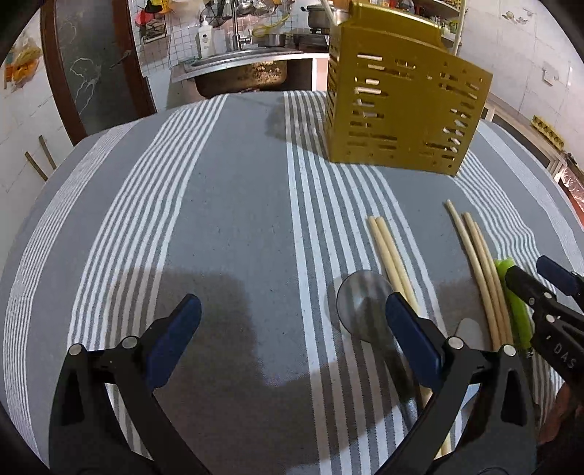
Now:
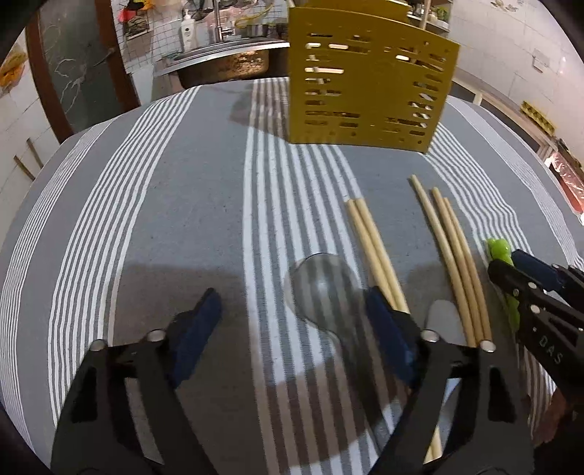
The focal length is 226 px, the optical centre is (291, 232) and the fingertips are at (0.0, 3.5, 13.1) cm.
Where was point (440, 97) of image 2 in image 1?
[471, 123]
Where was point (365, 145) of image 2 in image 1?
[401, 167]
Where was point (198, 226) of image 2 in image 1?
[244, 246]
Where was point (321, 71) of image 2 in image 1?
[367, 94]
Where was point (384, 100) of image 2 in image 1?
[423, 125]
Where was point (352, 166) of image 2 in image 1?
[393, 188]
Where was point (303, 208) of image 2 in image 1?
[352, 231]
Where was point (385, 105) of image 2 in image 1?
[423, 130]
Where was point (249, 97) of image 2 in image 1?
[282, 111]
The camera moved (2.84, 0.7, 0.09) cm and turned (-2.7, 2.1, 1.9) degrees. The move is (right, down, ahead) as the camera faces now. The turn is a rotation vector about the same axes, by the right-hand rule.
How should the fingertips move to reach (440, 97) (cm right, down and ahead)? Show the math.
In image 1: (471, 123)
Lens distortion: too large to triangulate
Depth ≈ 14.7 cm
Right of the camera ≈ 13.8 cm
Down from the camera ≈ -12.6 cm
From the fingertips = (right, down, depth) - fingertips = (13.8, -12.6, 14.7) - (0.0, 3.5, 13.1) = (13.8, -16.1, 1.6) cm
Between the fingers? no
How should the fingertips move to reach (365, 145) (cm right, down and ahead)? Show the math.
In image 1: (401, 167)
Lens distortion: too large to triangulate
Depth ≈ 20.1 cm
Right of the camera ≈ 7.2 cm
Down from the camera ≈ -8.6 cm
From the fingertips = (right, down, depth) - fingertips = (7.2, -8.6, 20.1) - (0.0, 3.5, 13.1) = (7.2, -12.1, 7.0) cm
Between the fingers? no
